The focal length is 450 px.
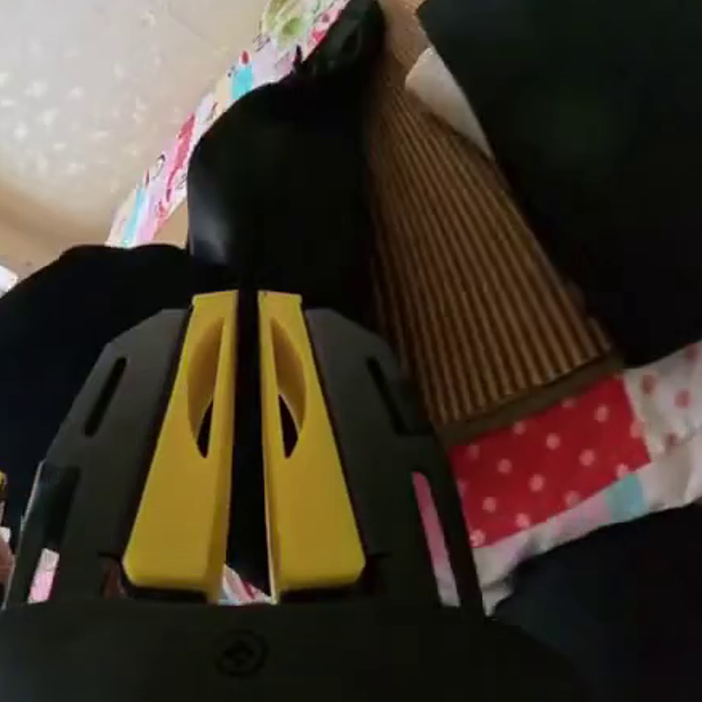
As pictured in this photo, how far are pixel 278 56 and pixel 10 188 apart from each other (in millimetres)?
1510

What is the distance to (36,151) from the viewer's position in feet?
4.79

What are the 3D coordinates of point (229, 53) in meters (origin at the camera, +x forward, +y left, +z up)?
(1.313, 0.378, 1.044)

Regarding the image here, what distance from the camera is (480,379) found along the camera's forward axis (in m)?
0.25

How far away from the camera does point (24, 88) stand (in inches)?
48.98

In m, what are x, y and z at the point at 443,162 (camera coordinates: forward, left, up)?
(0.343, -0.079, 0.148)

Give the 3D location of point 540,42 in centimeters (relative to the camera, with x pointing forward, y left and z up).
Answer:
(21.1, -11.8, 16.7)

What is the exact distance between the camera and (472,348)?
0.27m

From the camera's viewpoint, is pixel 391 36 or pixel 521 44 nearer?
pixel 521 44

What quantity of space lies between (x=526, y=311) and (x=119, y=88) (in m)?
1.73

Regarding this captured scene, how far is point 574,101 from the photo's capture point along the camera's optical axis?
0.20 meters

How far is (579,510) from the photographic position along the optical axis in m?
0.20

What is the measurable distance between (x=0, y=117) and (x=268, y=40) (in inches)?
48.61

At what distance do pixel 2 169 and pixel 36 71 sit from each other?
547 mm

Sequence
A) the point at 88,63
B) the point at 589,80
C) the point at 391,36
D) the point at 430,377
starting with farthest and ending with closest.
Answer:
the point at 88,63
the point at 391,36
the point at 430,377
the point at 589,80

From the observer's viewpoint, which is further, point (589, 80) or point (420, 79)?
point (420, 79)

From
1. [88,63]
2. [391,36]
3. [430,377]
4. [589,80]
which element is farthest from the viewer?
[88,63]

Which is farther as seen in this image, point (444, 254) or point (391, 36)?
point (391, 36)

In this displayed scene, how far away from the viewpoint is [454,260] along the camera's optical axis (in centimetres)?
30.0

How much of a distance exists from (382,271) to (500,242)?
0.10 meters

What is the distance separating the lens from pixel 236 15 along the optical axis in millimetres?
1214

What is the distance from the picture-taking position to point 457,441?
0.25m

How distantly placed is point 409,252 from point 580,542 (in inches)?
8.75
